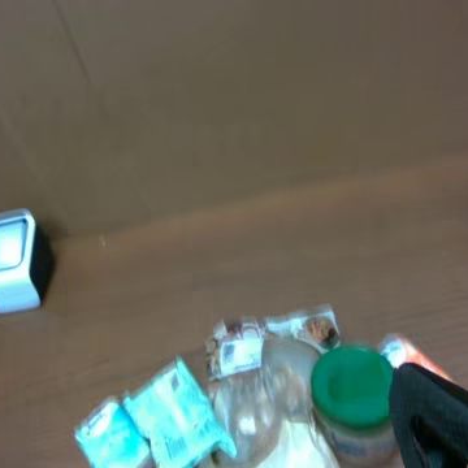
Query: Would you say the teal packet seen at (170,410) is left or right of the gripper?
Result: left
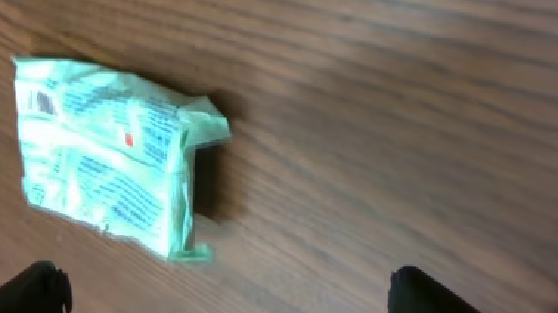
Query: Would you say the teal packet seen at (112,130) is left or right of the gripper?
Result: left
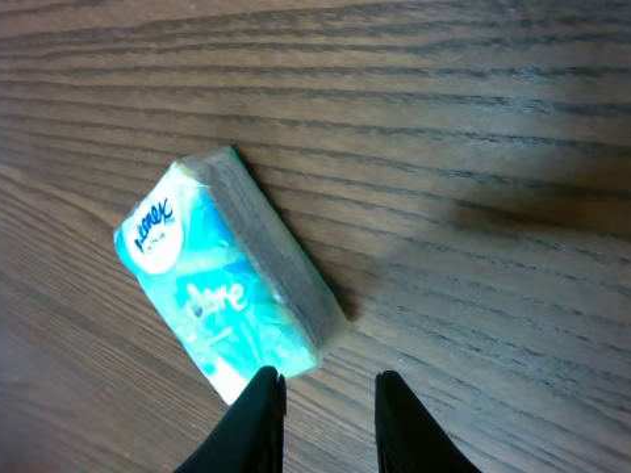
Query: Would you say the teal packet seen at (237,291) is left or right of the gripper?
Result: left
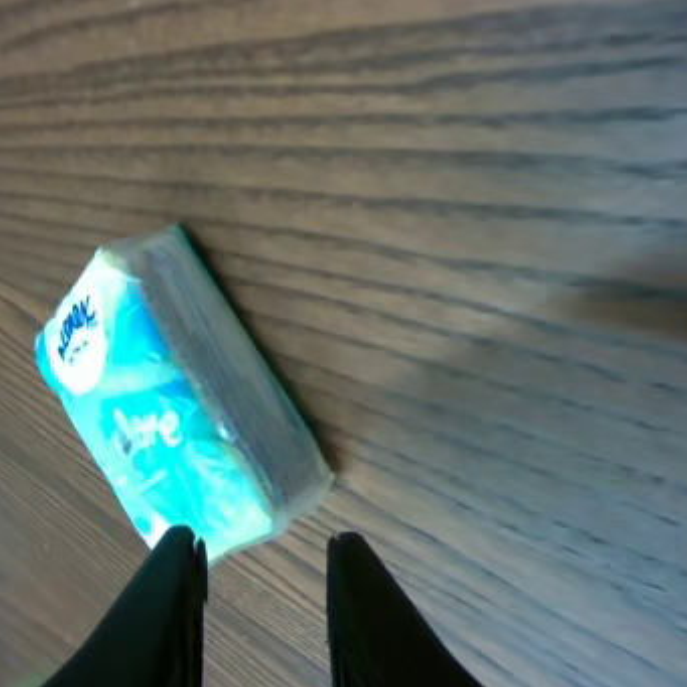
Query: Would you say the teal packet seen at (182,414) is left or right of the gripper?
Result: left
